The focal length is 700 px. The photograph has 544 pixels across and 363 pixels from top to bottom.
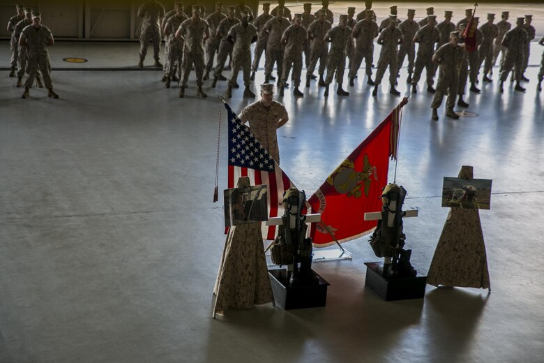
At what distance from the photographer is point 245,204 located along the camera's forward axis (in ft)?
23.1

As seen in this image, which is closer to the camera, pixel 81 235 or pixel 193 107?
pixel 81 235

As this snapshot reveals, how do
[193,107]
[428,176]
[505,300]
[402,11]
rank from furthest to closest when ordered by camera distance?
[402,11] → [193,107] → [428,176] → [505,300]

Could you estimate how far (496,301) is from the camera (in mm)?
7863

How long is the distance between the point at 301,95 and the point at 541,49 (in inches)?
563

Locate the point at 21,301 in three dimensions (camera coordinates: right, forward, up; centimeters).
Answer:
(-256, 717, -122)

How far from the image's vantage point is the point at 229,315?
720 centimetres

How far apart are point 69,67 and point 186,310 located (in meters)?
14.4

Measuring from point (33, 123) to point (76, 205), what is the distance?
486 cm

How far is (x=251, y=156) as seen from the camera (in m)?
8.05

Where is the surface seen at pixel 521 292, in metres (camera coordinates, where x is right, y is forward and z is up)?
(2.87, 8.07, -1.28)

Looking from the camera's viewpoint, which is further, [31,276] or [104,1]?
[104,1]

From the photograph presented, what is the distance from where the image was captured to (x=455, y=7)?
1373 inches

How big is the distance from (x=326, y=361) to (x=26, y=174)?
6.69 m

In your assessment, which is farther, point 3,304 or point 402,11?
point 402,11

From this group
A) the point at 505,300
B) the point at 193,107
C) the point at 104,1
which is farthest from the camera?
the point at 104,1

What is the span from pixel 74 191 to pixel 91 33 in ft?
51.6

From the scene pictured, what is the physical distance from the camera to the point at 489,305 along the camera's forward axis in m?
7.76

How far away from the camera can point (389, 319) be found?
733 centimetres

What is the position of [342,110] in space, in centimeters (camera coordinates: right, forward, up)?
(170, 1686, 170)

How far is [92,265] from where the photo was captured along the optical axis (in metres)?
8.12

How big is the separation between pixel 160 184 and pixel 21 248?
3.04 metres

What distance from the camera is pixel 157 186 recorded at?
11.1 meters
